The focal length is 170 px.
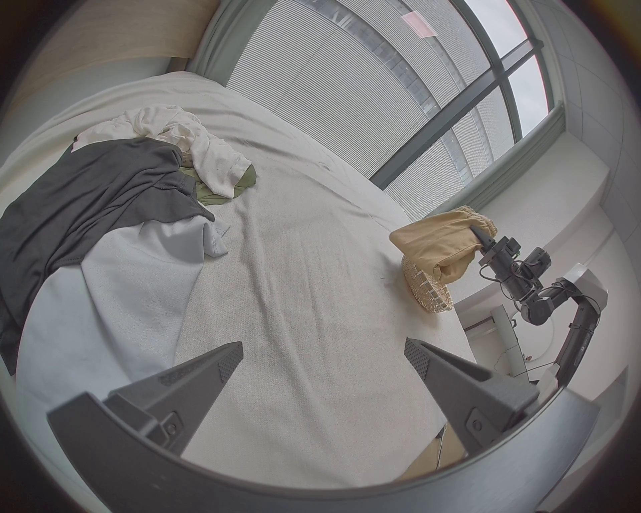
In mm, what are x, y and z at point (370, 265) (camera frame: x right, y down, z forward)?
(140, 24, 460)

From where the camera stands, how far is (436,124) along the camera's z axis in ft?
3.162

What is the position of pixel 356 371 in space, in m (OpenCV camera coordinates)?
(0.061, 0.189, 0.248)

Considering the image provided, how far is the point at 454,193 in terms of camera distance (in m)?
1.441

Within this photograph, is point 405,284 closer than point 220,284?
No

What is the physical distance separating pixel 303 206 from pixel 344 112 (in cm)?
102.9

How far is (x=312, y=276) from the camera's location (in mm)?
308

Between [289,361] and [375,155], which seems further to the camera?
[375,155]

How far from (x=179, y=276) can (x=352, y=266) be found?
340 millimetres

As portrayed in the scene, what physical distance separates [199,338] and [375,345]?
299 millimetres

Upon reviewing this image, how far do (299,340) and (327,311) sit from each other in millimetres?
76

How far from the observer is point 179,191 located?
0.611 feet

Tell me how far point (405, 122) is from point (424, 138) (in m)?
0.192

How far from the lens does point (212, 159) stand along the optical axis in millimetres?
243

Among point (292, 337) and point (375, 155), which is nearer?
point (292, 337)

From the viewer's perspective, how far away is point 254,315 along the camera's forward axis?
0.206 m

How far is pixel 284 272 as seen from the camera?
276 mm

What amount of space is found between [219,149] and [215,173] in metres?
0.054

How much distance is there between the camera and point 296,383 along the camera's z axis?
18.5 cm

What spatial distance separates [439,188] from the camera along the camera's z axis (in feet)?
4.574

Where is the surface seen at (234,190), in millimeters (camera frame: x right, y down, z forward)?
(-161, -126, 298)

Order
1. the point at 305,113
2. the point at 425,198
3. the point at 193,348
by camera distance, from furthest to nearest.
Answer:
the point at 425,198
the point at 305,113
the point at 193,348

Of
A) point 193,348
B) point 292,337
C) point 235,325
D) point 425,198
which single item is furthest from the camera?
point 425,198
